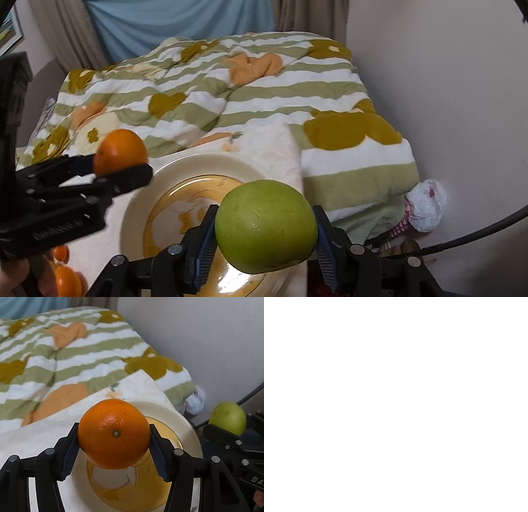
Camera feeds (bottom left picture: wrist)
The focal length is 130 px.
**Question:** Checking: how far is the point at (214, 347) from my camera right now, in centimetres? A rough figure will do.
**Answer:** It's roughly 52 centimetres from the lens.

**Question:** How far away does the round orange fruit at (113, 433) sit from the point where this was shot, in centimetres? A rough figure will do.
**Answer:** About 8 centimetres.

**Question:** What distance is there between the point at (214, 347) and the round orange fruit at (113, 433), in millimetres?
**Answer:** They're about 675 millimetres apart.

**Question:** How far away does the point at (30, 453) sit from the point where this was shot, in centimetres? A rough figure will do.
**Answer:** Roughly 15 centimetres from the viewpoint.

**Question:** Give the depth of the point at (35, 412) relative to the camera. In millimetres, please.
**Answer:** 337 millimetres.

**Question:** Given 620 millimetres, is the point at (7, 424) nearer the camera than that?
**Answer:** yes

